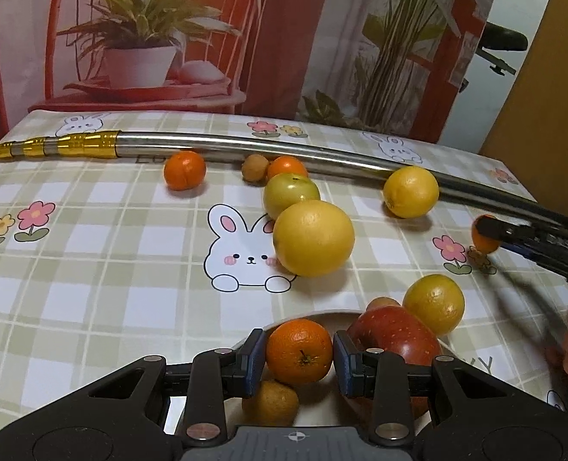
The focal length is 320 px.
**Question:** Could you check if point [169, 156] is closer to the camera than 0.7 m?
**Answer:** Yep.

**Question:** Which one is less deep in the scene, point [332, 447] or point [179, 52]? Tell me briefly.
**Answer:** Should be point [332, 447].

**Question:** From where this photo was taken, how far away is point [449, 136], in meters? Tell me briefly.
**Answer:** About 1.011 m.

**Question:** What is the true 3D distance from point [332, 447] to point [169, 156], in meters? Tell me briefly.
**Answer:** Approximately 0.322 m.

